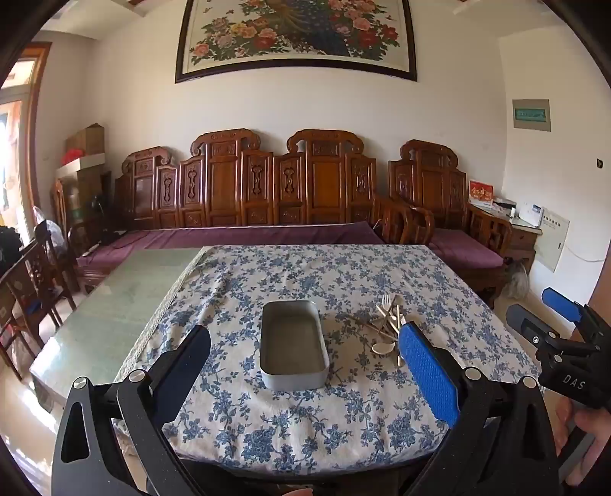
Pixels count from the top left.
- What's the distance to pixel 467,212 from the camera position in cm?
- About 150.9 cm.
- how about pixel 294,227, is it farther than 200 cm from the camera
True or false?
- False.
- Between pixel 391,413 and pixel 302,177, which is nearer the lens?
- Pixel 391,413.
